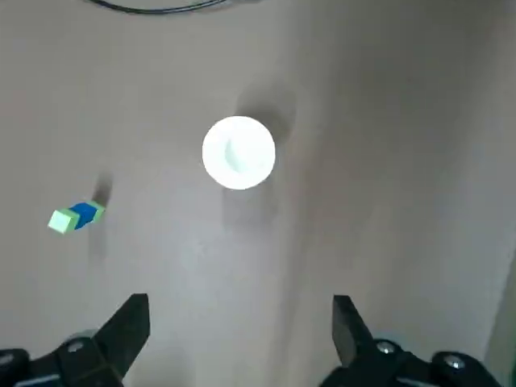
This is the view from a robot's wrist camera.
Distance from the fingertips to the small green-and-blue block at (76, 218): 11.7 inches.
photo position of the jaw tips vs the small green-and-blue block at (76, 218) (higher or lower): Lower.
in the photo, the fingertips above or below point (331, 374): Above.
